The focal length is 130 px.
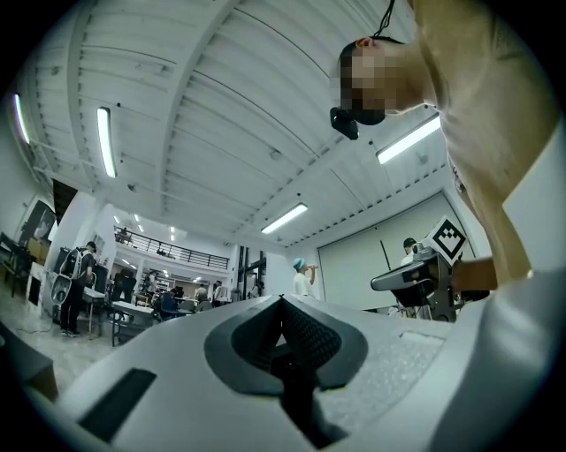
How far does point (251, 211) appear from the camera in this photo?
105.43 inches

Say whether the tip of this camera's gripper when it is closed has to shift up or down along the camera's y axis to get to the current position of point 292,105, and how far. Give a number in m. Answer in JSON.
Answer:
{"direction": "up", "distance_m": 1.330}

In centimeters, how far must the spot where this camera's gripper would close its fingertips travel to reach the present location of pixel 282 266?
447.6

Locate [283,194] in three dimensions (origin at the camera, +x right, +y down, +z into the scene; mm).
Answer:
(13, -541, 2171)

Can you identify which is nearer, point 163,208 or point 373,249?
point 163,208

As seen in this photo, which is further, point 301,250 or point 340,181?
point 301,250

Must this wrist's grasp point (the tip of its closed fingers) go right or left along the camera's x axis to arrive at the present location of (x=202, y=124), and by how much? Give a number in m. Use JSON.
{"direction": "left", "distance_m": 0.922}

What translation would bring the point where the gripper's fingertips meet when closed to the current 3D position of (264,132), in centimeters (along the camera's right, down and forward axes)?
(-21.5, -115.6, 124.7)

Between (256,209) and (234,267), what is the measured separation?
347.9 cm

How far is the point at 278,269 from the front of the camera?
4499 mm

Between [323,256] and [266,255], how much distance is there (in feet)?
7.414

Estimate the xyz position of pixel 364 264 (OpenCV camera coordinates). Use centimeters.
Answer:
(197.9, 90.1, 285.9)

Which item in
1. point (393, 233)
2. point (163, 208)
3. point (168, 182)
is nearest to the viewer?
point (168, 182)

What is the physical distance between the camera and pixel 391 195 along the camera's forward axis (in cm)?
244.3

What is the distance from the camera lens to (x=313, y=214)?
114.60 inches

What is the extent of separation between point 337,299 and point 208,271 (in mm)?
4581

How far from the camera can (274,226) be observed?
8.345 feet

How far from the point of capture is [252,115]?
1.165 meters

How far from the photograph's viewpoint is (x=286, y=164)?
1779 millimetres

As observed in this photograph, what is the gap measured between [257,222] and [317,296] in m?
2.524

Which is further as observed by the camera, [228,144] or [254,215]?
[254,215]

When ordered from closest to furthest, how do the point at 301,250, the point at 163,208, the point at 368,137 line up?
the point at 368,137
the point at 163,208
the point at 301,250

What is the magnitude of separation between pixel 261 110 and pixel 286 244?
3633mm

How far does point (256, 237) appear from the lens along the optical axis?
368.2 cm

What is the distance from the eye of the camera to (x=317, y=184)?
213.3 cm

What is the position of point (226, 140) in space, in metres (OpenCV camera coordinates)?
(-0.680, -1.058, 1.391)

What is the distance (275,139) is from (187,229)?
2.692 m
